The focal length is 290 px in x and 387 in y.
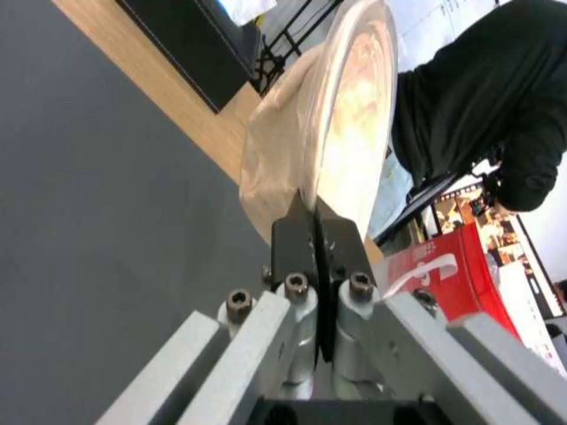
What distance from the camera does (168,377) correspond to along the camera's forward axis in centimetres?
6.7

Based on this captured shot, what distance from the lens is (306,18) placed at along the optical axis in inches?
98.78

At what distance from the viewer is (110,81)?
351 millimetres

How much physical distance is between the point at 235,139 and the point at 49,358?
1.213ft

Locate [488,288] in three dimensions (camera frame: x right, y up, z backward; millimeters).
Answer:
(275, -74, -382)

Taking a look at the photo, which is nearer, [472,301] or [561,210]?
[472,301]

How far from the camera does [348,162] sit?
226 millimetres

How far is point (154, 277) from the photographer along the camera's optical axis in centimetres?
31.9

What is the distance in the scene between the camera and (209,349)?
0.253 feet

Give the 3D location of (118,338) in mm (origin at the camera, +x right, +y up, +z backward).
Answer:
(-157, -89, -271)

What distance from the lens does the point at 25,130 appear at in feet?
0.863

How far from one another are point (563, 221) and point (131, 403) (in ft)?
15.264

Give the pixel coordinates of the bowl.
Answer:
[331, 130]

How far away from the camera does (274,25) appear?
261.4cm

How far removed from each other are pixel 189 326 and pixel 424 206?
1276mm

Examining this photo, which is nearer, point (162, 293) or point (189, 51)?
point (162, 293)

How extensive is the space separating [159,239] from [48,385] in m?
0.145

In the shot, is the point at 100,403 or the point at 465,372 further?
the point at 100,403
